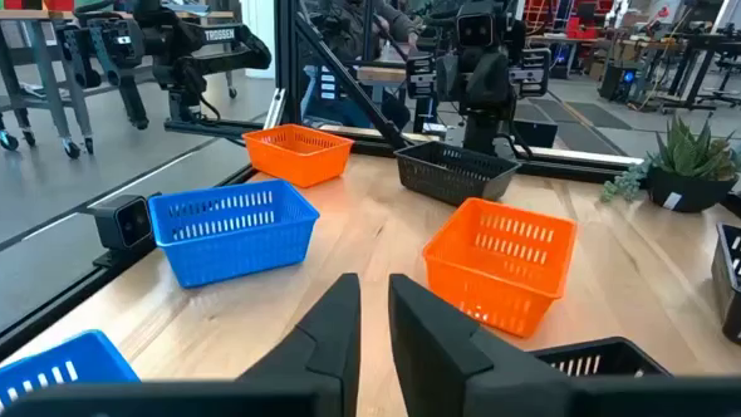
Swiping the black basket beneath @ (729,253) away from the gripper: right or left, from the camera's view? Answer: right
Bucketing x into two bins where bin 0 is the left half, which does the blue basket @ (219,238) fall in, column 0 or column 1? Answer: column 0
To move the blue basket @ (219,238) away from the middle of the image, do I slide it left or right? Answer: left
